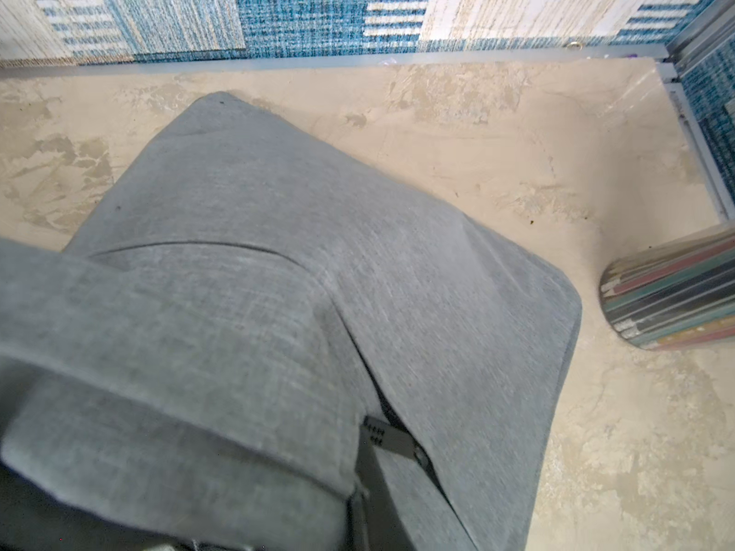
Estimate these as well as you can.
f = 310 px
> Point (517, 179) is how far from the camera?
34.7 centimetres
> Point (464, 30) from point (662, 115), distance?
24.8 centimetres
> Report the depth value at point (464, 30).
39.0 centimetres
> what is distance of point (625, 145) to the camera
38.0 centimetres
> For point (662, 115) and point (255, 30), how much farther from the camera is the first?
5.7 centimetres
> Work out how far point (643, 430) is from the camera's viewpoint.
29.9 centimetres
